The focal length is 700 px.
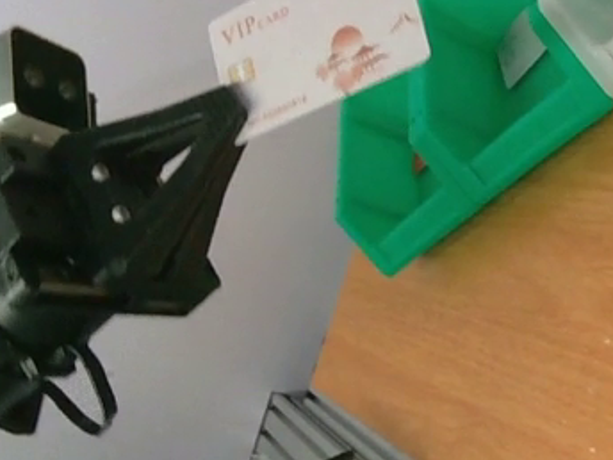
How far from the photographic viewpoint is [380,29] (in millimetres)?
252

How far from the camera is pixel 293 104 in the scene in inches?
10.48

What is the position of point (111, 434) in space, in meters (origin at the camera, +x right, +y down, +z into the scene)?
(-0.201, 0.211, 0.726)

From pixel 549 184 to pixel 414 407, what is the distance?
0.646 feet

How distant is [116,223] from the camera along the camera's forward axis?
0.28 meters

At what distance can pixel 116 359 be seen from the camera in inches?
28.39

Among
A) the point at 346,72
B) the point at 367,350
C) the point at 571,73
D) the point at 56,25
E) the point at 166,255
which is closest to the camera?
the point at 346,72

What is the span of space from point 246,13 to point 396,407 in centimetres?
36.2

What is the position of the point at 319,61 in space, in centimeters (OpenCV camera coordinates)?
(0.5, -6.1, 26.3)

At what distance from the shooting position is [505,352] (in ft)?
1.48

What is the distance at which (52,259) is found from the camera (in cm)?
27.6

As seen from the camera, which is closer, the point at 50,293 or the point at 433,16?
the point at 50,293

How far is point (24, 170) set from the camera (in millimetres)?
276

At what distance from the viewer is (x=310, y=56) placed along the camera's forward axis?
0.869ft

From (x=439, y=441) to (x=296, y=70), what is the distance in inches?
12.54

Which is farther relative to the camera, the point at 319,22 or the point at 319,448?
the point at 319,448

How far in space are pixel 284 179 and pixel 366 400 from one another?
269mm

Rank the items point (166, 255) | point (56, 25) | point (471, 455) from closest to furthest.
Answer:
point (166, 255), point (471, 455), point (56, 25)

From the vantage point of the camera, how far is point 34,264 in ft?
0.88

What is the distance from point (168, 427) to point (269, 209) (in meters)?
0.26

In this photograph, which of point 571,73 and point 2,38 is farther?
point 571,73

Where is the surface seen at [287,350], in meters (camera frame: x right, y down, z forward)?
(-0.020, 0.135, 0.782)

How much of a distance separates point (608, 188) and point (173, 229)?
0.27m
